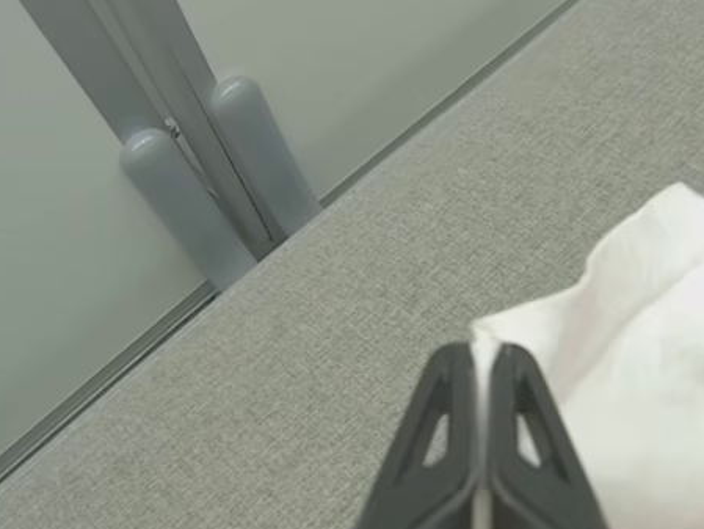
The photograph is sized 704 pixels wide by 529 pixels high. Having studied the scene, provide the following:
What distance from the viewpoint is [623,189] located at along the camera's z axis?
0.293 meters

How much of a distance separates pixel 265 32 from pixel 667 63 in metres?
0.298

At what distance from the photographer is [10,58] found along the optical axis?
46.3cm

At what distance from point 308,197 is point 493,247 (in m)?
0.374

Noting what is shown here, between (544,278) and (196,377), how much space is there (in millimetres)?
134

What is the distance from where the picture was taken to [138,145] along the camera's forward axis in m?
0.543

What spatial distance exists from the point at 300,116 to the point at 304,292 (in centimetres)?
32.8

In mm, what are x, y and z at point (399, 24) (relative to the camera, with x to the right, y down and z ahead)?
(39, -187, 616)

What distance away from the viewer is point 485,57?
69.3 cm

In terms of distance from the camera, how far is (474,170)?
32.5 cm

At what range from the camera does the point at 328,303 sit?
0.298 m

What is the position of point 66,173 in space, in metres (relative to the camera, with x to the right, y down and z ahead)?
(-0.180, -0.057, 0.524)

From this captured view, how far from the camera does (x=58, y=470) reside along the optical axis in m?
0.284

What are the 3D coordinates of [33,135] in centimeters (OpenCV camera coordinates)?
(-18.9, -7.6, 49.5)

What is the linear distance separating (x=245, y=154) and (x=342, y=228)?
0.967 ft

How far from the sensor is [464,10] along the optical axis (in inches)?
25.52

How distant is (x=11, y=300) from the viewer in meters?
0.551
